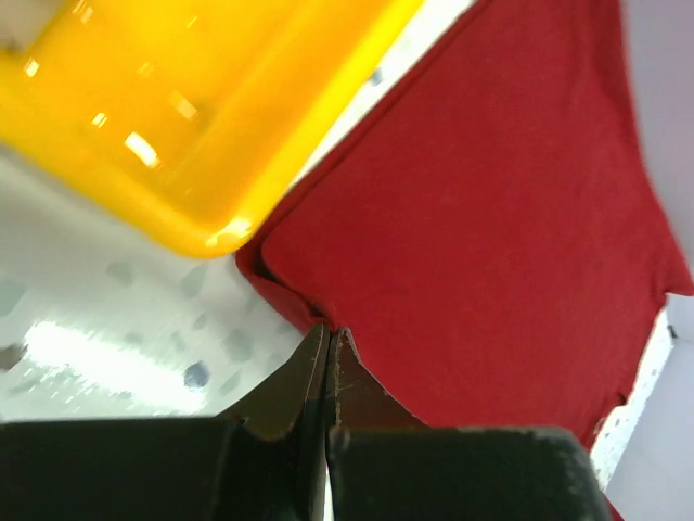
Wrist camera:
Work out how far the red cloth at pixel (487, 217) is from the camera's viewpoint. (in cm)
32.2 centimetres

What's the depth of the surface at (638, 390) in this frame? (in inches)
28.6 inches

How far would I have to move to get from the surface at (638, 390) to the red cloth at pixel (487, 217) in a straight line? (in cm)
61.9 centimetres

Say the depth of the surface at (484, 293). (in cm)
34.5 centimetres

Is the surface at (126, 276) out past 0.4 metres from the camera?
no

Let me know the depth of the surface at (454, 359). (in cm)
34.0 centimetres

